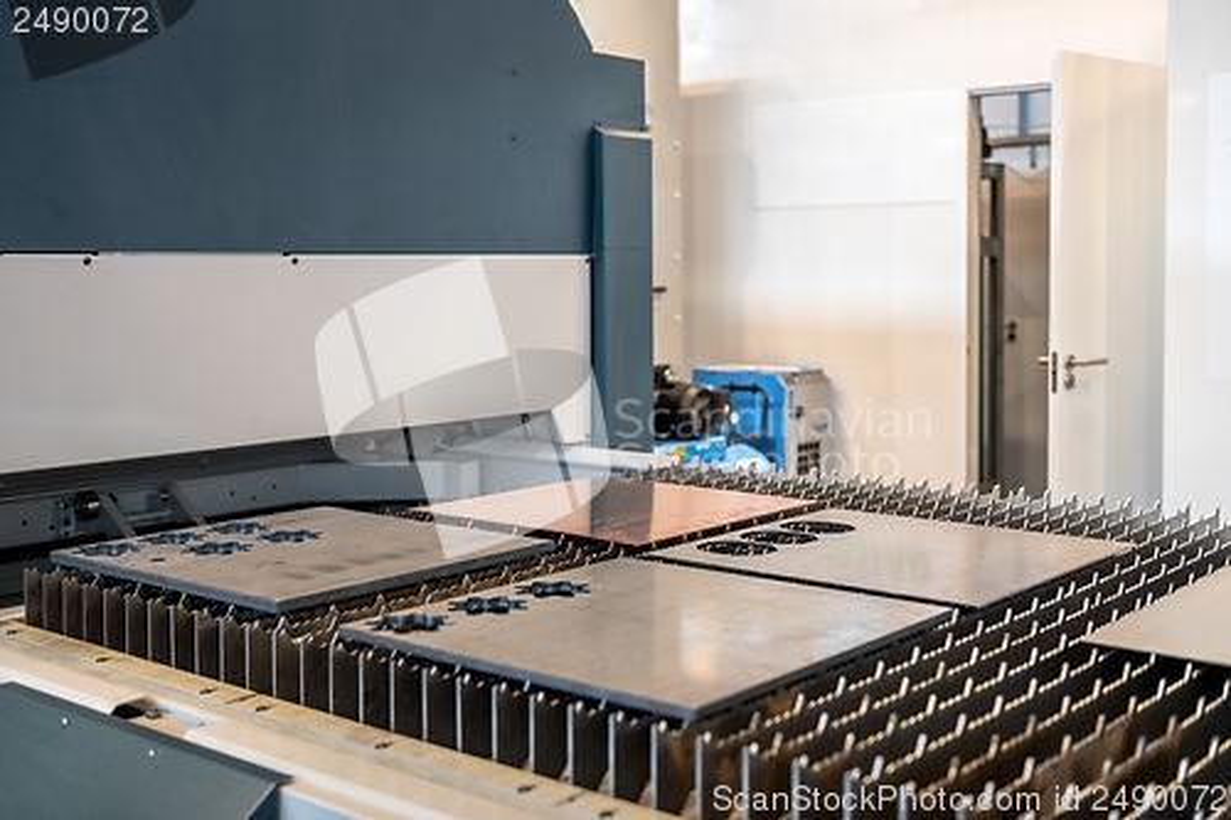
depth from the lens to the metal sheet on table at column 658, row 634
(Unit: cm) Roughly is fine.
~434 cm.
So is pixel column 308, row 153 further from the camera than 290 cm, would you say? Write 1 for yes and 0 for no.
1
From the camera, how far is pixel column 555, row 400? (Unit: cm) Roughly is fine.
~581 cm.
